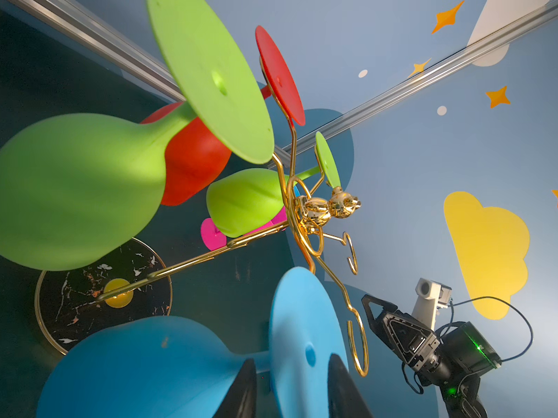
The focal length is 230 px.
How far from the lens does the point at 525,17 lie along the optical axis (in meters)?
0.609

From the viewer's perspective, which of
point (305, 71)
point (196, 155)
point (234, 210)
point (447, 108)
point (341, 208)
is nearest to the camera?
point (341, 208)

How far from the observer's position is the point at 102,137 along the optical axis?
0.132 metres

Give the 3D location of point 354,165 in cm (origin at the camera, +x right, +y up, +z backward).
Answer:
(26.2, 13.5, -81.2)

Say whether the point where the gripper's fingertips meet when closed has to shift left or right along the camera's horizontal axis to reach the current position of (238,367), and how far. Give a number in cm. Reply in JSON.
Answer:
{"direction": "left", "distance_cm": 2.6}

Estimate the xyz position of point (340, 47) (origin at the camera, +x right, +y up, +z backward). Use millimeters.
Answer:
(139, 328, -544)

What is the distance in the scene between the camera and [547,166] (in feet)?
1.921

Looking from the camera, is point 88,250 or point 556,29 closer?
point 88,250

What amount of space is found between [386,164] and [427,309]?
0.487 m

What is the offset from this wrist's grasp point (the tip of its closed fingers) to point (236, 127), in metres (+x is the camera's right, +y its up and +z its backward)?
(-0.023, 0.094, -0.024)

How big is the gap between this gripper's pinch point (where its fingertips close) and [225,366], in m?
0.051

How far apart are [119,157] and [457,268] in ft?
2.718

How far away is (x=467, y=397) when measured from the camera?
36.3 centimetres

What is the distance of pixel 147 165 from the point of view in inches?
5.51

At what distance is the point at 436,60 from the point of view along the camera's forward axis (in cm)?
67.7

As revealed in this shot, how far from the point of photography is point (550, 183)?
58.0 centimetres

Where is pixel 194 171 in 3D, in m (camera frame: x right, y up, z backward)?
(-0.080, 0.032, -0.233)

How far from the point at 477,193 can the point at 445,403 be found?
0.529 metres

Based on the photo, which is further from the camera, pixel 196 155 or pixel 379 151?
pixel 379 151

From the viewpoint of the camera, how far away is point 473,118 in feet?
2.183

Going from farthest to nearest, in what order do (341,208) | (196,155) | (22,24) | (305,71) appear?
(305,71) > (22,24) > (196,155) > (341,208)

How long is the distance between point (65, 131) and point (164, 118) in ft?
0.156

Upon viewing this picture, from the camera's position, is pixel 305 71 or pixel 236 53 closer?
pixel 236 53

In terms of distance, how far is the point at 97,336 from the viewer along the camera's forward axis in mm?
157

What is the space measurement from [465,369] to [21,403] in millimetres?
589

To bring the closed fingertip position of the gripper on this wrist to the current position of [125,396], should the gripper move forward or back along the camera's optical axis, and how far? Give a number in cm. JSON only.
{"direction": "forward", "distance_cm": 2.5}

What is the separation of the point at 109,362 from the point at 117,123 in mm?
124
